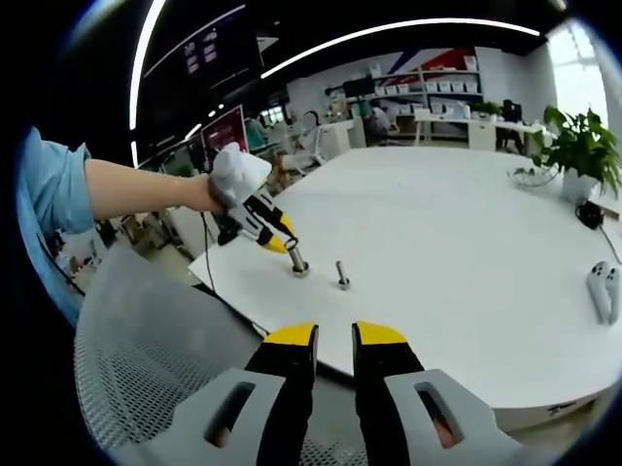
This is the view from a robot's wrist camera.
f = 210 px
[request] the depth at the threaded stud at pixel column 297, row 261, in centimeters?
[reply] 39.9 centimeters
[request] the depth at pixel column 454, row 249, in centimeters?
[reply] 36.1 centimeters
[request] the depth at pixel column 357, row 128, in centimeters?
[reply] 380.2 centimeters
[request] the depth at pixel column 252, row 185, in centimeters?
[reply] 26.1 centimeters
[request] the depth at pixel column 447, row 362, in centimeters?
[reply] 19.7 centimeters
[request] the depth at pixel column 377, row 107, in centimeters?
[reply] 464.1 centimeters
